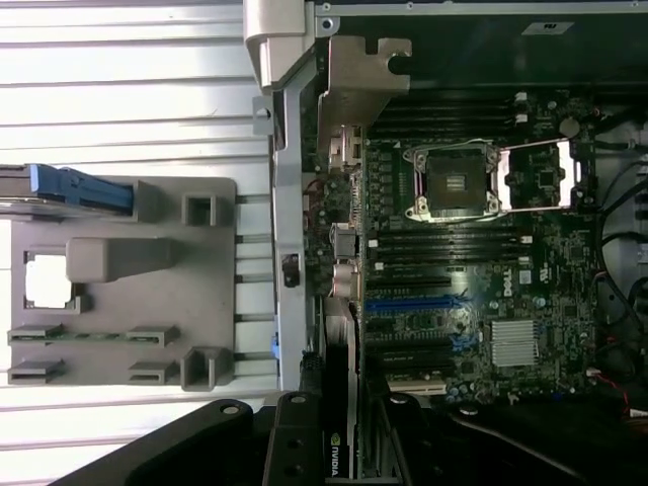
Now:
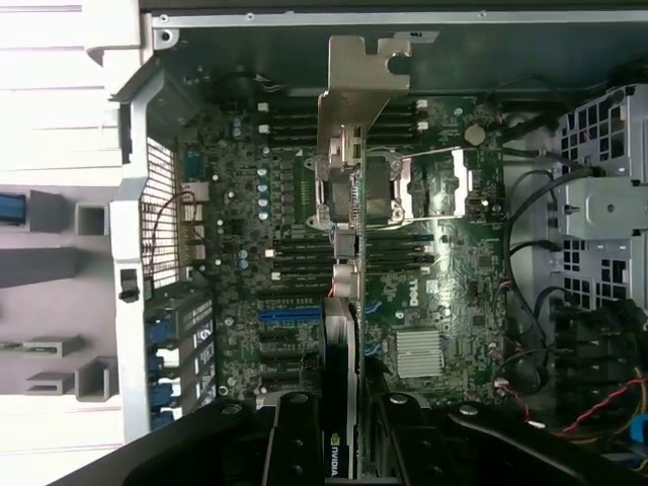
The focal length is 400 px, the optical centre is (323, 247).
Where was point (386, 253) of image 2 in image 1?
[481, 244]
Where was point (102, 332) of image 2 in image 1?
[198, 323]
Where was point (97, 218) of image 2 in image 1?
[199, 209]
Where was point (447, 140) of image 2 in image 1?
[541, 133]
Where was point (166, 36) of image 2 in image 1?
[327, 25]
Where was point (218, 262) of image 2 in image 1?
[319, 253]
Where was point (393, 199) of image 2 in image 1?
[489, 191]
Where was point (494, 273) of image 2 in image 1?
[586, 264]
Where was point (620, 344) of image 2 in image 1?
out of view
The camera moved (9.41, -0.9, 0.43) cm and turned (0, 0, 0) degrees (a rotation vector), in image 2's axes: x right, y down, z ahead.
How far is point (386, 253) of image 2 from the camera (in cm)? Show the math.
In image 1: (481, 244)
Lens distortion: small
Without the rotation = (481, 244) rotated by (0, 0, 0) degrees = (481, 244)
Disparity in x = 481 − 386 = 95 px
Pixels from centre = 481 − 323 = 158 px
Depth = (focal length × move right − pixels from centre × move ahead) ÷ disparity = (400 × 9.41 − 158 × 0.43) ÷ 95 = (3764 − 67.94) ÷ 95 = 3696.06 ÷ 95 = 38.9 cm
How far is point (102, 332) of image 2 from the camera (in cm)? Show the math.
In image 1: (198, 323)
Lens distortion: small
Without the rotation = (198, 323) rotated by (0, 0, 0) degrees = (198, 323)
Disparity in x = 198 − 102 = 96 px
Pixels from centre = 198 − 323 = -125 px
Depth = (focal length × move right − pixels from centre × move ahead) ÷ disparity = (400 × 9.41 − (-125) × 0.43) ÷ 96 = (3764 − (-53.75)) ÷ 96 = 3817.75 ÷ 96 = 39.8 cm
